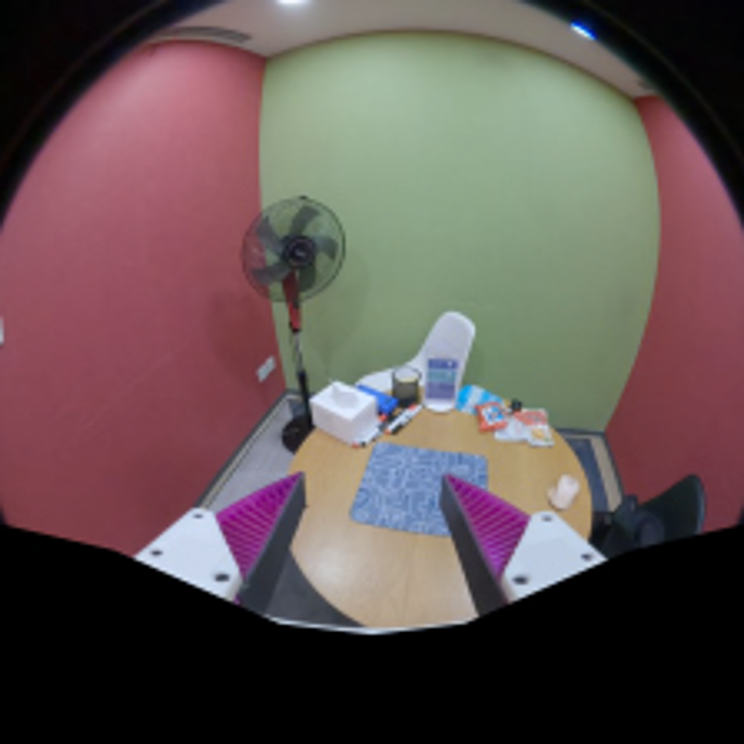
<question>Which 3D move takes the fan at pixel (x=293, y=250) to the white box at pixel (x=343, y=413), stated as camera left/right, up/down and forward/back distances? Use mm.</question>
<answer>right by 230 / down by 573 / back by 296</answer>
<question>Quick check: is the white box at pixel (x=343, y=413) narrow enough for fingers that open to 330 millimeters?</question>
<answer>yes</answer>
